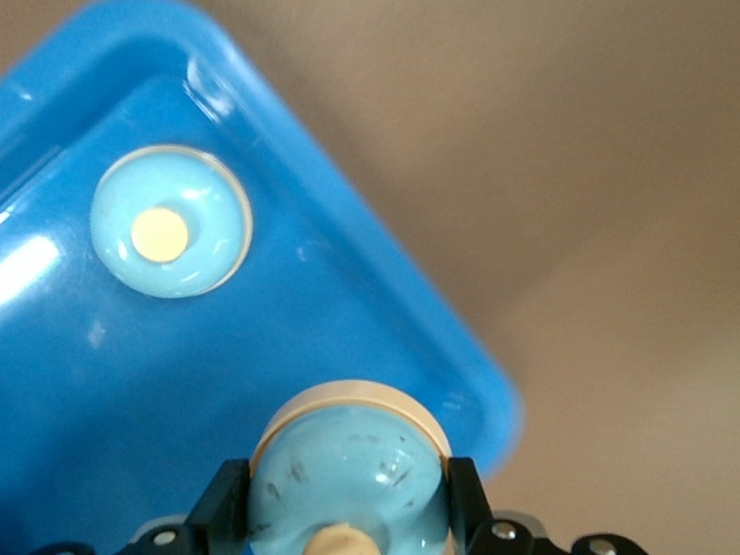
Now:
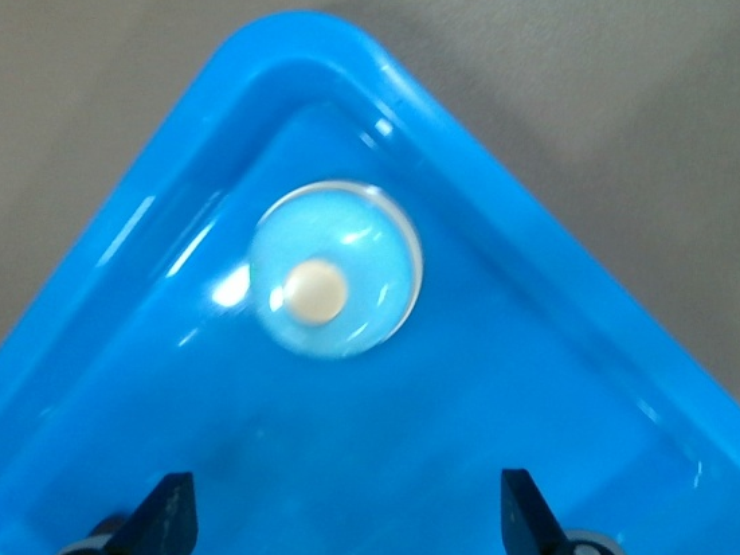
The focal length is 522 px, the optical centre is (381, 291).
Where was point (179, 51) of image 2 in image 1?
[24, 1]
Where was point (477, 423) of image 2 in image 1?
[292, 366]
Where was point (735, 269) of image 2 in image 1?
[485, 249]
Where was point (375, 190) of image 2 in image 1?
[214, 157]
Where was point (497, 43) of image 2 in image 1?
[323, 54]
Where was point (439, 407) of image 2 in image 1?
[261, 352]
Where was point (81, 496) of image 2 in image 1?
out of view
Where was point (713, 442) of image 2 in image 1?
[463, 371]
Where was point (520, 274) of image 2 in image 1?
[332, 240]
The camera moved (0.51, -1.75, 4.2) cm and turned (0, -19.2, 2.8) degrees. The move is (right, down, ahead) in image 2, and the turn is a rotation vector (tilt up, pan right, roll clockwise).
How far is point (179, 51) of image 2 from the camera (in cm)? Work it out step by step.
Same point in image 1: (24, 1)
Lens distortion: small
With the camera's turn undone = (24, 1) rotated by (0, 19.2, -2.8) degrees = (228, 55)
Disparity in x = 228 − 179 = 49 px
Pixels from centre = 228 − 381 = -153 px
Depth = (focal length × move right − pixels from centre × move ahead) ÷ disparity = (522 × 0.51 − (-153) × 4.2) ÷ 49 = (266.22 − (-642.6)) ÷ 49 = 908.82 ÷ 49 = 18.5 cm
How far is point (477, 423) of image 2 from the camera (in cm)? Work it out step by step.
Same point in image 1: (292, 366)
Lens distortion: small
With the camera's turn undone = (292, 366) rotated by (0, 19.2, -2.8) degrees = (472, 366)
Disparity in y = 366 − 423 = -57 px
Pixels from centre = 366 − 291 = 75 px
Depth = (focal length × move down − pixels from centre × move ahead) ÷ disparity = (522 × (-1.75) − 75 × 4.2) ÷ (-57) = (-913.5 − 315) ÷ (-57) = -1228.5 ÷ (-57) = 21.6 cm
